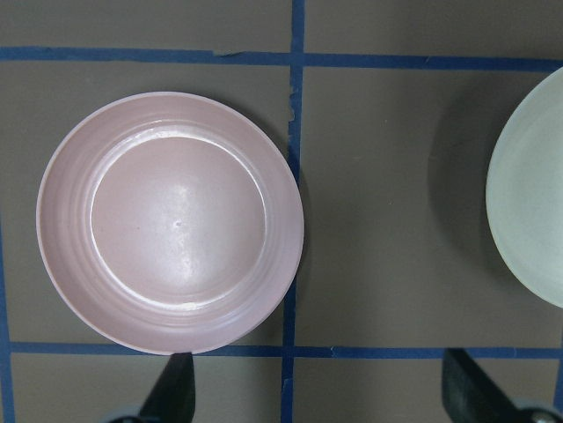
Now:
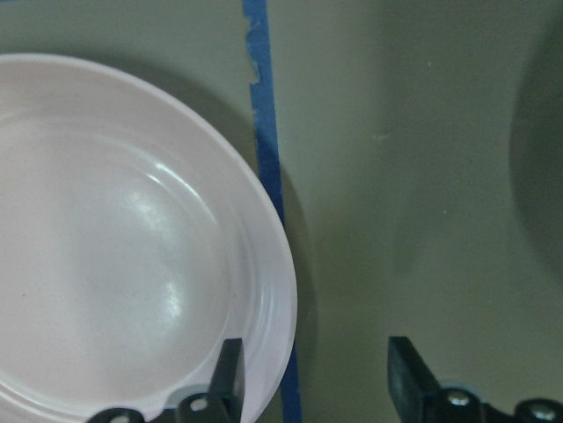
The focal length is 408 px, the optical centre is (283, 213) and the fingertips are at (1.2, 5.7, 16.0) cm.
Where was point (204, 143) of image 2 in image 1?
[261, 149]
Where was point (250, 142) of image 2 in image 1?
[285, 152]
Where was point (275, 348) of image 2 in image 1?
[286, 273]
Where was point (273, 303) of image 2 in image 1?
[288, 246]
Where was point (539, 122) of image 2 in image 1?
[443, 159]
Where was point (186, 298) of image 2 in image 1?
[234, 240]
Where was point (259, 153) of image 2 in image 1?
[288, 159]
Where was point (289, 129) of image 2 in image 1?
[307, 148]
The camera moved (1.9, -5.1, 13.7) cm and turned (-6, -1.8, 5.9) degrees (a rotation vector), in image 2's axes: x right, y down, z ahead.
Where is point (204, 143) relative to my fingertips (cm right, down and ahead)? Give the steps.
Match in image 1: (261, 149)
Lens distortion: small
Without the rotation = (261, 149) rotated by (6, 1.8, -5.9) degrees = (265, 107)
Parallax in x = 265 - 204 = 61 px
Pixels from centre = 265 - 283 = -18 px
Depth = (focal length * move right - pixels from centre * move ahead) / parallax = (408 * 1.9 - (-18) * 13.7) / 61 = (775.2 - (-246.6)) / 61 = 1021.8 / 61 = 16.8 cm
Right of the camera = (x - centre x) * depth / focal length = (204 - 283) * 16.8 / 408 = -3.3 cm
Down from the camera = (y - centre y) * depth / focal length = (143 - 213) * 16.8 / 408 = -2.9 cm
From the fingertips = (right, down, depth) - fingertips = (-3.3, -2.9, 16.8) - (1.2, 5.7, 16.0) = (-4.5, -8.6, 0.8) cm
Between the fingers? no
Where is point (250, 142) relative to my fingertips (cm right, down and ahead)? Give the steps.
Match in image 1: (285, 152)
Lens distortion: small
Without the rotation = (285, 152) rotated by (6, 1.8, -5.9) degrees = (289, 107)
Parallax in x = 289 - 250 = 39 px
Pixels from centre = 289 - 283 = 6 px
Depth = (focal length * move right - pixels from centre * move ahead) / parallax = (408 * 1.9 - 6 * 13.7) / 39 = (775.2 - 82.2) / 39 = 693 / 39 = 17.8 cm
Right of the camera = (x - centre x) * depth / focal length = (250 - 283) * 17.8 / 408 = -1.4 cm
Down from the camera = (y - centre y) * depth / focal length = (142 - 213) * 17.8 / 408 = -3.1 cm
From the fingertips = (right, down, depth) - fingertips = (-1.4, -3.1, 17.8) - (1.2, 5.7, 16.0) = (-2.6, -8.8, 1.8) cm
Between the fingers? no
